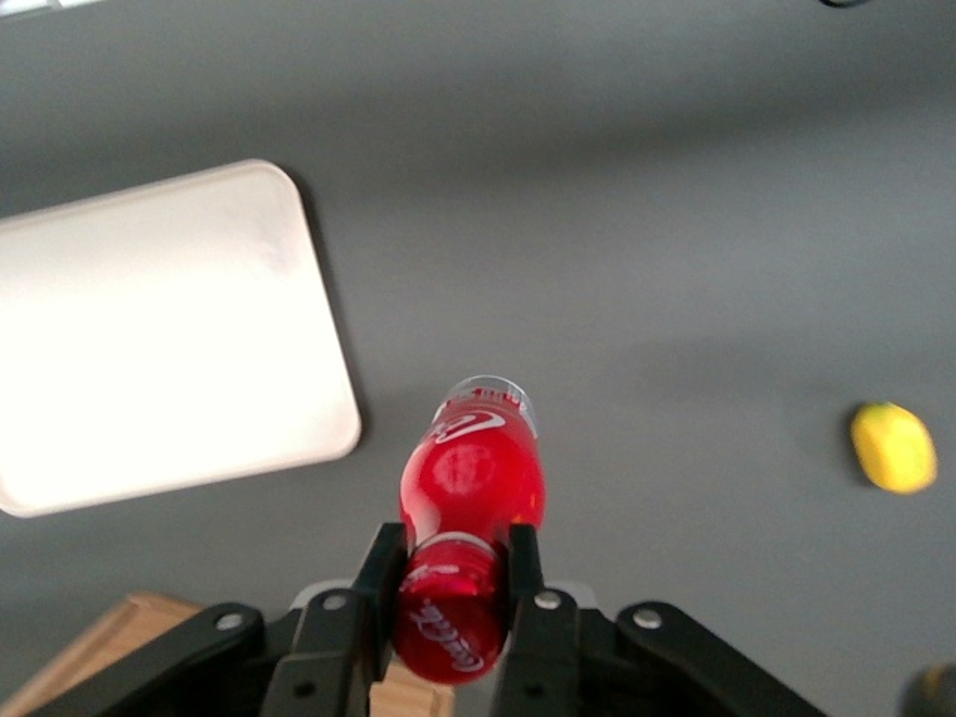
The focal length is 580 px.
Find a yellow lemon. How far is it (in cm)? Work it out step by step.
Location: (891, 439)
Opposite edges: (879, 403), (909, 492)
Size in the image = sqrt((909 - 879)^2 + (492 - 403)^2) = 94 px
Physical size ≈ 8.0 cm
Distance from the camera = focal length * physical size / size in the image = 580 * 8.0 / 94 = 49.4 cm
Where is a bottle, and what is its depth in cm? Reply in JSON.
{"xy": [472, 478], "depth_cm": 17.8}
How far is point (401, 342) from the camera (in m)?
0.51
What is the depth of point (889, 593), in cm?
54.9
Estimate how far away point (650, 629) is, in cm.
9.8
